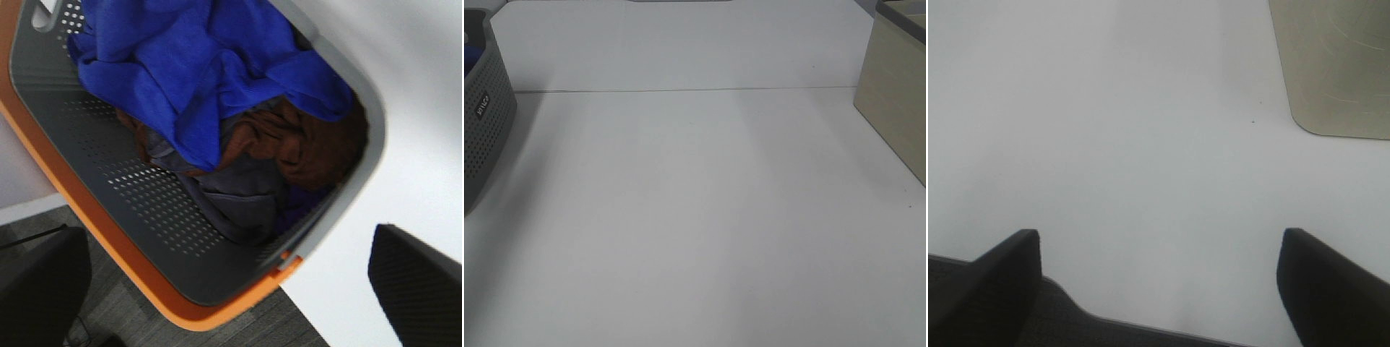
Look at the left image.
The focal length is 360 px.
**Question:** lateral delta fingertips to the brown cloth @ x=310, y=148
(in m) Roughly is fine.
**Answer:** Best guess: 0.09 m to the right.

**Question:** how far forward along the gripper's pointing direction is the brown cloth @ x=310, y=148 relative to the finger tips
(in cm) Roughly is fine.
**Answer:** Around 25 cm forward.

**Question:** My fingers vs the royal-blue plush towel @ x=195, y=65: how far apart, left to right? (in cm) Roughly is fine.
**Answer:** Probably 3 cm to the left.

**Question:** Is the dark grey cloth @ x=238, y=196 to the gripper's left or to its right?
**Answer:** Right for the dark grey cloth @ x=238, y=196.

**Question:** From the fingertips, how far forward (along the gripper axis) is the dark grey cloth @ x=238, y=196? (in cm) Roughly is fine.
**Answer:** 26 cm in the pointing direction.

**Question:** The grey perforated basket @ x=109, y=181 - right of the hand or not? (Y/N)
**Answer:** N

